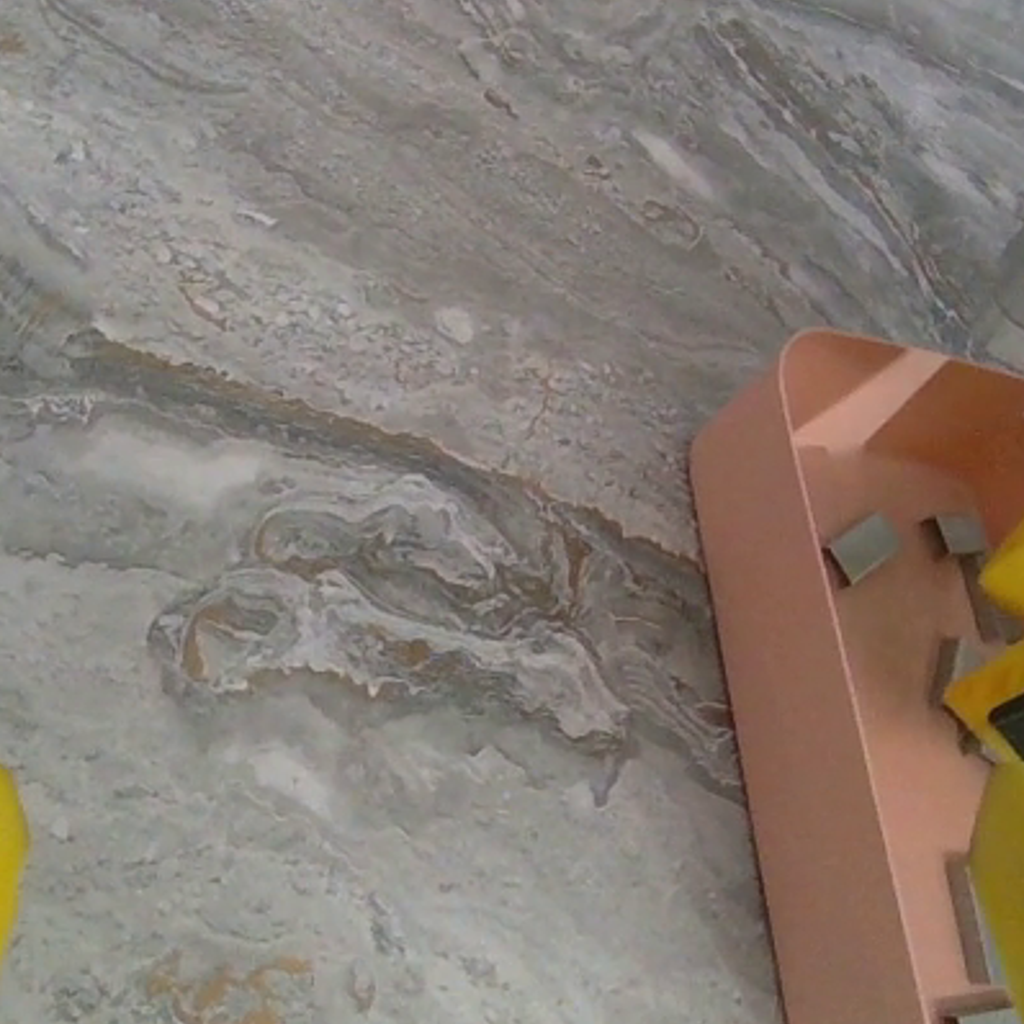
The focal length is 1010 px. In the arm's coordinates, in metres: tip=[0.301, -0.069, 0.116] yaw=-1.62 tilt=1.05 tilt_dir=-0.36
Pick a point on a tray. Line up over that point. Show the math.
Tray: pixel (806, 672)
Spot straight below the gripper: (218, 913)
Error right in the picture: about 0.111 m
Error up in the picture: about 0.050 m
Picture right, in the arm's axes = (cos(yaw), sin(yaw)) = (cos(-1.62), sin(-1.62)) = (-0.049, -0.999)
Picture up, in the arm's axes = (-sin(yaw), cos(yaw)) = (0.999, -0.049)
Move = error right * picture right + error up * picture up = 0.111 * (-0.049, -0.999) + 0.050 * (0.999, -0.049) = (0.045, -0.113) m
Target = tip + move = (0.301, -0.069) + (0.045, -0.113) = (0.346, -0.182) m
Length of the move = sqrt(0.045^2 + (-0.113)^2) = 0.122 m
Lined up already (within 0.02 m)? 0.122 >= 0.02, so no
